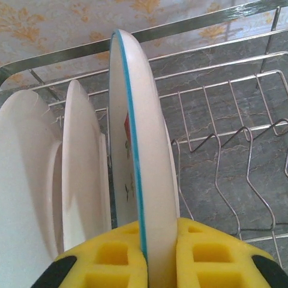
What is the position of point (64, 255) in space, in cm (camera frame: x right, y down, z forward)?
(-2.2, 3.1, 6.6)

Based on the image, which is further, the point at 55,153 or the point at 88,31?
the point at 88,31

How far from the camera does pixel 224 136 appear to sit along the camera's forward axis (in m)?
0.271

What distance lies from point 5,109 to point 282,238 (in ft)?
0.865

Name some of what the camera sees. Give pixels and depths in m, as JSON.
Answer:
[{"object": "blue-edged plate", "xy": [148, 168], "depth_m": 0.071}]

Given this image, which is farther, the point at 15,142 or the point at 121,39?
the point at 15,142

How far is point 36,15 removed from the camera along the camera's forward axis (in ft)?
0.844

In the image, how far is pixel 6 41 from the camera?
0.945 feet

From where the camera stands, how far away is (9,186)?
11.9cm

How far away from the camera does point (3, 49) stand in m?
0.299

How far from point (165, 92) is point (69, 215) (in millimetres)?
235

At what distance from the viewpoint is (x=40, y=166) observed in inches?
5.79

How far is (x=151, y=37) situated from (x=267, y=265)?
0.197 meters

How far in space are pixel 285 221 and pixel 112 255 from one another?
0.744ft

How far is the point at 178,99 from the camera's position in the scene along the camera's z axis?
0.981 ft

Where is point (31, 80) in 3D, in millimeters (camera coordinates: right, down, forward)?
(-165, -94, 357)

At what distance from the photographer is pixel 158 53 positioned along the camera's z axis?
315 millimetres

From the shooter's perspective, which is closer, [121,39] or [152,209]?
[152,209]
